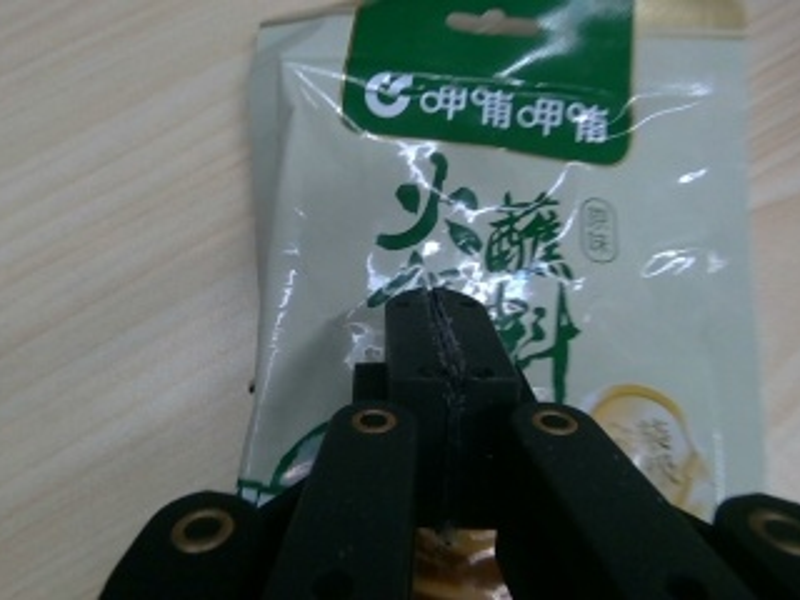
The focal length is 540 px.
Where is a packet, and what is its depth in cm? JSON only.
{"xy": [501, 158], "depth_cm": 13.4}
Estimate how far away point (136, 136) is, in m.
0.154
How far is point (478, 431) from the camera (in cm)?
7.8
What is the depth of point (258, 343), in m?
0.128
